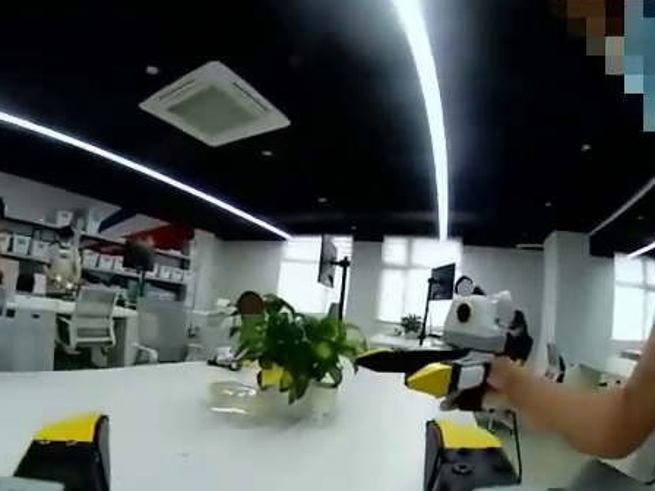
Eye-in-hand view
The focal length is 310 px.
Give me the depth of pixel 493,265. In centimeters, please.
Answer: approximately 551.7cm
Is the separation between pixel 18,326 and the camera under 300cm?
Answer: yes
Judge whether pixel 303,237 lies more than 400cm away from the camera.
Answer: yes
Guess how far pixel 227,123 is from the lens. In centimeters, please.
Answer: approximately 258.5cm
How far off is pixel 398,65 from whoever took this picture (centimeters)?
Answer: approximately 197.1cm
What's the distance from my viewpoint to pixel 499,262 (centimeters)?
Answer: approximately 549.5cm
